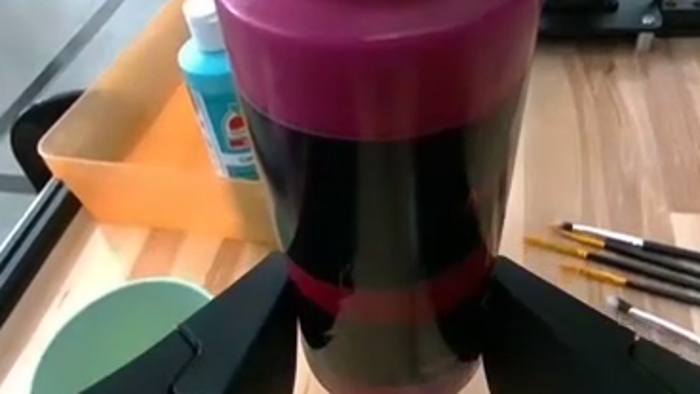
In the real scene, the light green cup at pixel (x=111, y=341) and the pink paint bottle at pixel (x=377, y=124) are separated by 24.6 centimetres, point to point.
The depth of the surface at (x=145, y=18) is 253.7 centimetres.
Checking the surface at (x=428, y=155) against the light green cup at pixel (x=111, y=341), the one with less depth is the surface at (x=428, y=155).
Relative to the camera, the surface at (x=88, y=63) is deeper than the pink paint bottle at pixel (x=377, y=124) by 226.6 centimetres.
